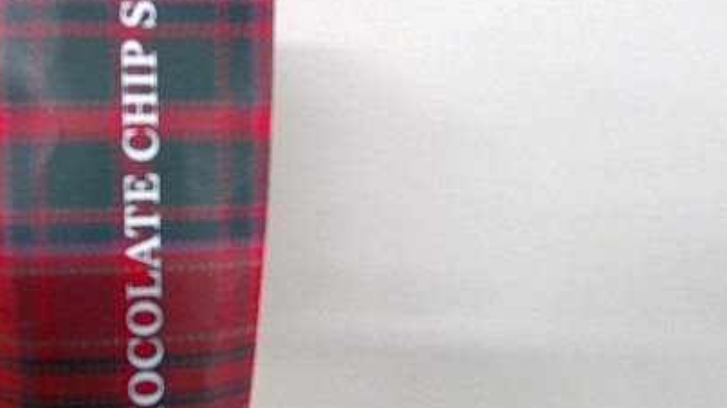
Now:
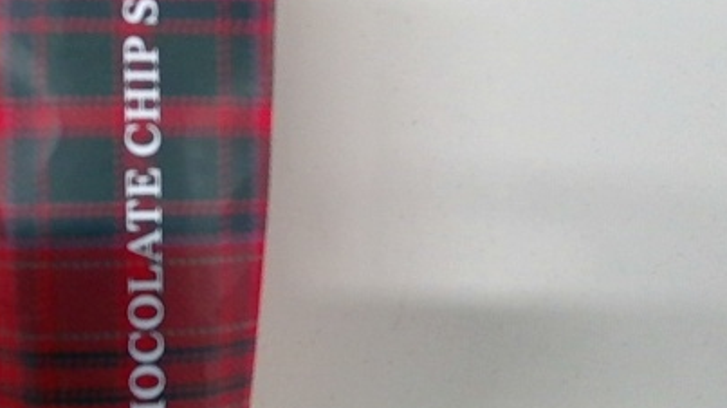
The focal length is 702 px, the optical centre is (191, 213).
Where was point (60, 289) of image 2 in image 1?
moved
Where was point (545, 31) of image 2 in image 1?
[403, 83]
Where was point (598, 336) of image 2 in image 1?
[441, 294]
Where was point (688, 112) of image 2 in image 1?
[500, 140]
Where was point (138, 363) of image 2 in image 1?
moved
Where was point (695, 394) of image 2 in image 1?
[509, 336]
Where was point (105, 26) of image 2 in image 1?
moved
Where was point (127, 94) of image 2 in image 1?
moved
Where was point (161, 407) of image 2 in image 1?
moved
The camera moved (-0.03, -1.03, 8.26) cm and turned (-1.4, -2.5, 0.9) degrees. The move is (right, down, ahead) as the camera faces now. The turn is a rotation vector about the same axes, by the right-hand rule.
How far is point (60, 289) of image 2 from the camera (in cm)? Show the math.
In image 1: it moved, so can't triangulate
Estimated depth ≈ 8.2 cm
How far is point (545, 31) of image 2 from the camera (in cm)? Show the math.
In image 1: (403, 83)
Lens distortion: small
Corrected for the turn = (403, 83) rotated by (1.4, 2.5, -0.9) degrees = (436, 60)
Shift in x = 436 - 545 = -109 px
Pixels from centre = 436 - 191 = 245 px
Depth = (focal length * move right - pixels from centre * move ahead) / shift = (702 * (-0.03) - 245 * 8.26) / (-109) = (-21.06 - 2023.7) / (-109) = -2044.76 / (-109) = 18.8 cm
